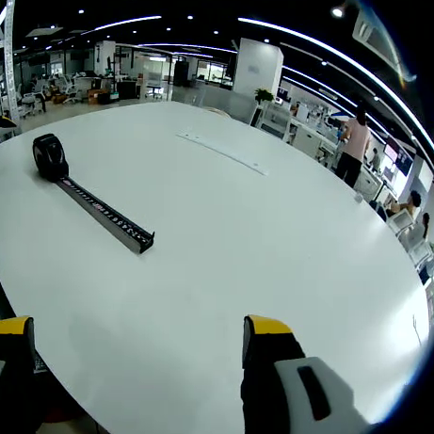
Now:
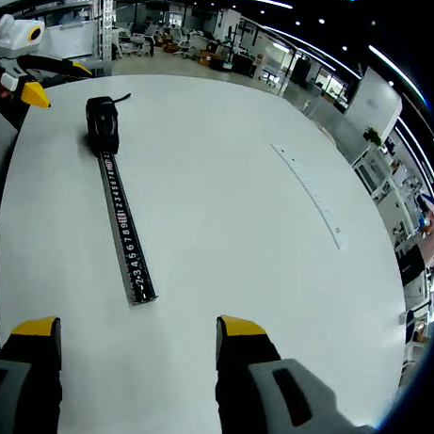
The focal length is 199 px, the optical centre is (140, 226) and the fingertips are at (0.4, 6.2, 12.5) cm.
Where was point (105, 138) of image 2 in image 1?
[59, 165]
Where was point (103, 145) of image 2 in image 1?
[58, 172]
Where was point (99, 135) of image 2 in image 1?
[53, 163]
